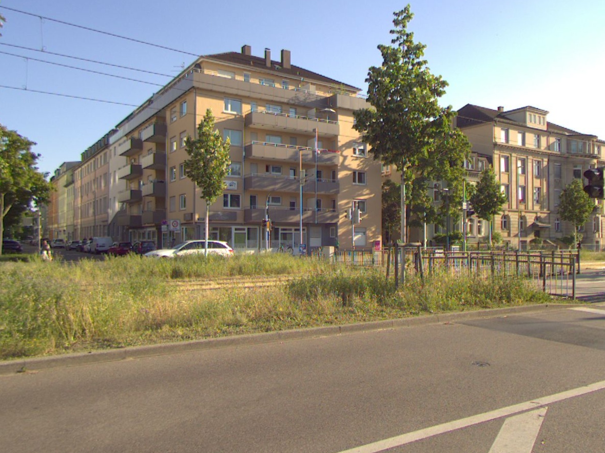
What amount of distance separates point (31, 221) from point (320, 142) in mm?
26488

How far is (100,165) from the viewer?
7525cm

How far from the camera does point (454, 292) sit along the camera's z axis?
10119 mm

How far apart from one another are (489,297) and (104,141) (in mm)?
71101

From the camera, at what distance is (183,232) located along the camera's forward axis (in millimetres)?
46284

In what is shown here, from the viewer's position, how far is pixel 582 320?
8448 millimetres

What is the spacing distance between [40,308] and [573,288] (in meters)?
11.9

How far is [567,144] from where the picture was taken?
7370cm

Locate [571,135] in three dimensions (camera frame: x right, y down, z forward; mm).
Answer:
(39426, -12895, 73654)

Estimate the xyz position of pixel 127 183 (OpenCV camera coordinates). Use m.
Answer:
(-19.48, -4.57, 56.49)

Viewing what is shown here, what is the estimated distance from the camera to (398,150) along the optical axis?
11.5 m

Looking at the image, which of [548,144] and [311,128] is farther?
[548,144]

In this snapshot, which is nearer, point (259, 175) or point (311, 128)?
point (259, 175)

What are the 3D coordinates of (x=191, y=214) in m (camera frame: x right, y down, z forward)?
(-9.54, -0.98, 43.30)

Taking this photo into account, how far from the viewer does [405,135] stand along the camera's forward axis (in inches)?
436

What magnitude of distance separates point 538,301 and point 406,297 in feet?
8.43

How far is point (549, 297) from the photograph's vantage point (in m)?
10.7

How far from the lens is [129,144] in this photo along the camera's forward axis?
56877mm

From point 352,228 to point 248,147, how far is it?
1350 centimetres

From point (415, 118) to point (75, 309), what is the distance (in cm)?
837

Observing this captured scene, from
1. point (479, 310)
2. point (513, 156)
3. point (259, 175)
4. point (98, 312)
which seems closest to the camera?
point (98, 312)

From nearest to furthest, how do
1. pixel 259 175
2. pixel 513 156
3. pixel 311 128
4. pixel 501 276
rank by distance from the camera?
pixel 501 276
pixel 259 175
pixel 311 128
pixel 513 156
